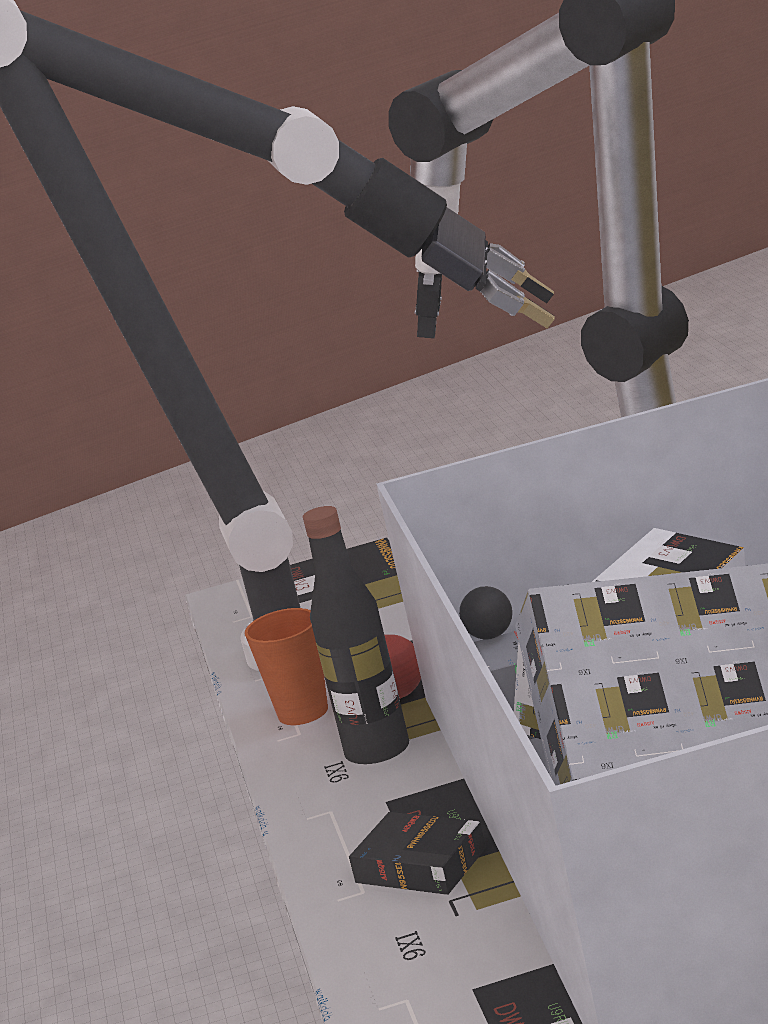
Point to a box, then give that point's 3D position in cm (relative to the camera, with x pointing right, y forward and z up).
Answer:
(417, 852), at (2.6, 157.5, -26.7)

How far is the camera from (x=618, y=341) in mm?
2096

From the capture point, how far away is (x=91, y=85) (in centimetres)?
179.8

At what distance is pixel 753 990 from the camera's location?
4.302 feet

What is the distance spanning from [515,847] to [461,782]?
23.1 cm

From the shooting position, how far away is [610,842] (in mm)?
1254

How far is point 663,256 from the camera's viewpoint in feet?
18.349

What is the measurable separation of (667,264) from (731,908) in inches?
175.45

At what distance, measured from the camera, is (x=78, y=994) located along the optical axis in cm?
296.9

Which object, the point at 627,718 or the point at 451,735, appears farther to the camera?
the point at 451,735

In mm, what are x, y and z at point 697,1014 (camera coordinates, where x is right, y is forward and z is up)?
(204, 1309, -327)

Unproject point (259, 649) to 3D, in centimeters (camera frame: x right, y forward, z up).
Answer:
(-11.4, 184.7, -12.6)

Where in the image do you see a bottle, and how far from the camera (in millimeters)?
(352, 648), 1737 millimeters

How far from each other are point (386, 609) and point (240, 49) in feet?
10.134

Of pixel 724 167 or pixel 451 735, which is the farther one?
pixel 724 167

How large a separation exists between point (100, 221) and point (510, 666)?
547 mm

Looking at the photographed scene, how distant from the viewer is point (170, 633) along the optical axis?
4.120 metres

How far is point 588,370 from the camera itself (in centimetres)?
508.5

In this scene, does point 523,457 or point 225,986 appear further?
point 225,986
